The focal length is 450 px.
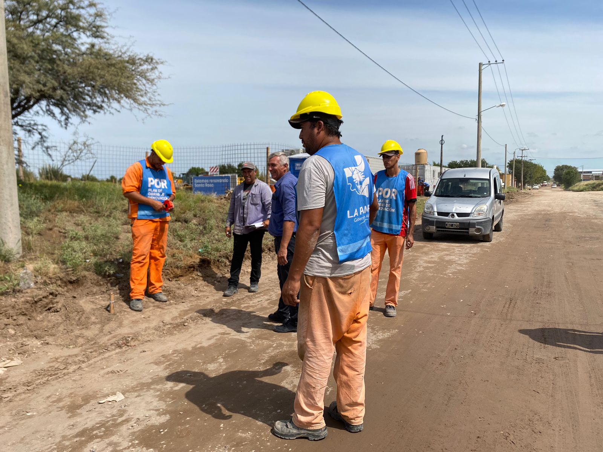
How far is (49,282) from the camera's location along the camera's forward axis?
571 cm

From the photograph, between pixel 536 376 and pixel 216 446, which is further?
pixel 536 376

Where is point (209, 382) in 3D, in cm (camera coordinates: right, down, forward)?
(-80, 136, 392)

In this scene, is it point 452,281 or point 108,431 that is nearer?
point 108,431

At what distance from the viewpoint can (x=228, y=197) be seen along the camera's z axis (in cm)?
1412

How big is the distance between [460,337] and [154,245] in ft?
13.4

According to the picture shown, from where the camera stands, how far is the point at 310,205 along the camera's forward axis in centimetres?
281

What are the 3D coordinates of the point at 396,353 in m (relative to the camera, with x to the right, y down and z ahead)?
(0.94, 1.27, 4.50)

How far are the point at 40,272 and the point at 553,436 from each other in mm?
5846

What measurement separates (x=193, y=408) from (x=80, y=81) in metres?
10.4

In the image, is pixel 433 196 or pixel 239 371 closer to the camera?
pixel 239 371

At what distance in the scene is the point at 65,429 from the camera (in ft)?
10.6

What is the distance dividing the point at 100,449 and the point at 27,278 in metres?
3.40

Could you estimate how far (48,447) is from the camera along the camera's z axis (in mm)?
2988

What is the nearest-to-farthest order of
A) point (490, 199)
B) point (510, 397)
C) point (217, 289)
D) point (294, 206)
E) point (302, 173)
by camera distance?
point (302, 173) < point (510, 397) < point (294, 206) < point (217, 289) < point (490, 199)

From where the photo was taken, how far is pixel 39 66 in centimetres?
1066

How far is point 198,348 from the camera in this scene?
186 inches

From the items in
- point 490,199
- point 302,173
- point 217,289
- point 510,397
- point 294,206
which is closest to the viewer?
point 302,173

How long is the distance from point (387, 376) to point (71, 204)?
7609 mm

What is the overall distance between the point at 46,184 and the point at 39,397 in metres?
8.63

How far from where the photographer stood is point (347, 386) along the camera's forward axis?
3.11 m

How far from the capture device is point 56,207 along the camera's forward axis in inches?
349

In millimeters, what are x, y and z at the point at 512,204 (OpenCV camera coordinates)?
(12508, -1285, 26797)
